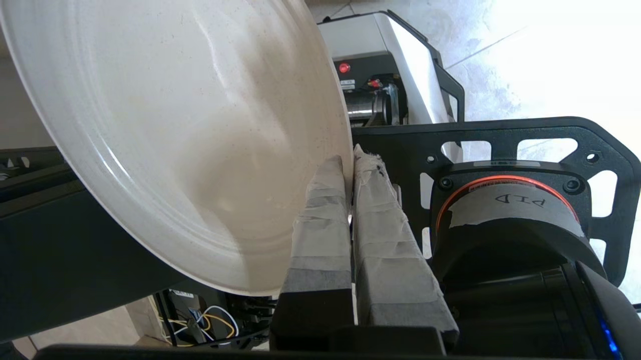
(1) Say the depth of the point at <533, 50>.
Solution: 34.2 in
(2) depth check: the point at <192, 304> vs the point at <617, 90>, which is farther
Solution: The point at <617, 90>
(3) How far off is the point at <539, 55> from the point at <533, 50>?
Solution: 0.8 in
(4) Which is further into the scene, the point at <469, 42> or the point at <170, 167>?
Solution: The point at <469, 42>
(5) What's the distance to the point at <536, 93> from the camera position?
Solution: 35.6 in
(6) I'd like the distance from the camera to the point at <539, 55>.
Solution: 34.1 in
